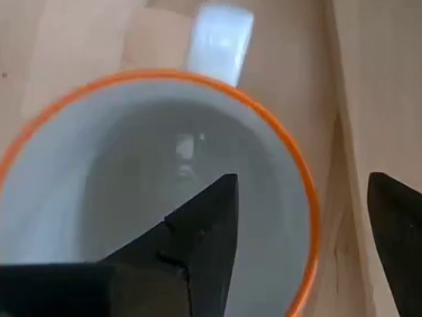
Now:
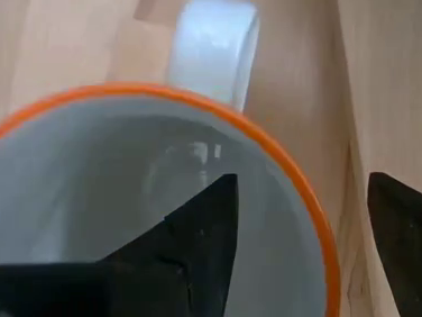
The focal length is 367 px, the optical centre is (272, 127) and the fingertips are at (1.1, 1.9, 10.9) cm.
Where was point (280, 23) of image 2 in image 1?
[274, 19]
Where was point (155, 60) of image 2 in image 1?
[166, 43]
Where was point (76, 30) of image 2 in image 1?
[92, 16]
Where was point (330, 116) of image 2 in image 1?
[320, 106]
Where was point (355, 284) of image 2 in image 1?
[340, 244]
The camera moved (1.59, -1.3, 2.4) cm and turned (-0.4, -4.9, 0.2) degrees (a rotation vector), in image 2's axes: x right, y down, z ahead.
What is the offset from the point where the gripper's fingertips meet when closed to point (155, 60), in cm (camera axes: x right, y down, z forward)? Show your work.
In image 1: (166, 43)
Lens distortion: small
Corrected for the turn = (166, 43) rotated by (0.4, 4.9, -0.2) degrees = (199, 42)
Parallax in x = 199 - 155 = 44 px
Pixels from centre = 199 - 272 = -73 px
Depth = (focal length * move right - pixels from centre * move ahead) / parallax = (367 * 1.59 - (-73) * 2.4) / 44 = (583.53 - (-175.2)) / 44 = 758.73 / 44 = 17.2 cm
Right of the camera = (x - centre x) * depth / focal length = (155 - 272) * 17.2 / 367 = -5.5 cm
Down from the camera = (y - centre y) * depth / focal length = (60 - 127) * 17.2 / 367 = -3.1 cm
Offset = (right, down, depth) - fingertips = (-5.5, -3.1, 17.2) - (1.1, 1.9, 10.9) = (-6.6, -5.0, 6.3) cm
Between the fingers? no
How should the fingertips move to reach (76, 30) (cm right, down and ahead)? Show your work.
In image 1: (92, 16)
Lens distortion: small
Corrected for the turn = (92, 16) rotated by (0.4, 4.9, -0.2) degrees = (129, 18)
Parallax in x = 129 - 76 = 53 px
Pixels from centre = 129 - 272 = -143 px
Depth = (focal length * move right - pixels from centre * move ahead) / parallax = (367 * 1.59 - (-143) * 2.4) / 53 = (583.53 - (-343.2)) / 53 = 926.73 / 53 = 17.5 cm
Right of the camera = (x - centre x) * depth / focal length = (76 - 272) * 17.5 / 367 = -9.3 cm
Down from the camera = (y - centre y) * depth / focal length = (30 - 127) * 17.5 / 367 = -4.6 cm
Offset = (right, down, depth) - fingertips = (-9.3, -4.6, 17.5) - (1.1, 1.9, 10.9) = (-10.4, -6.5, 6.6) cm
Between the fingers? no
